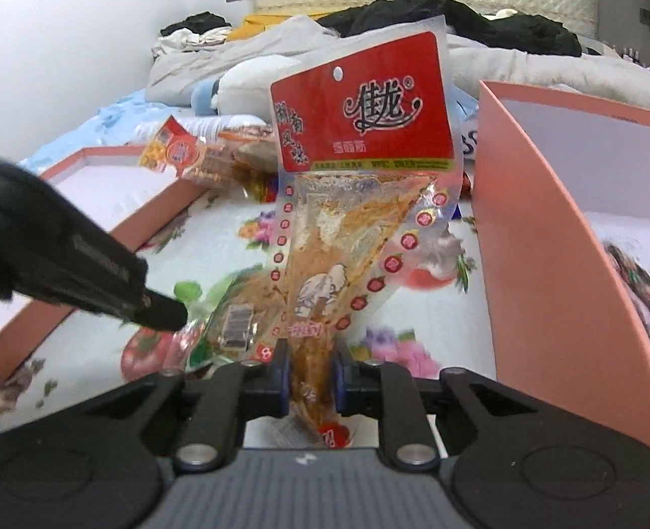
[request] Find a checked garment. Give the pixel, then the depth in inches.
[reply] not found
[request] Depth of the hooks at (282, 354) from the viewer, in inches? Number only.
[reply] not in view
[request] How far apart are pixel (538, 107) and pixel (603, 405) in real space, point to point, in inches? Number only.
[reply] 11.3
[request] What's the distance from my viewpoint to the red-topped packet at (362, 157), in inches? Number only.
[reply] 5.3
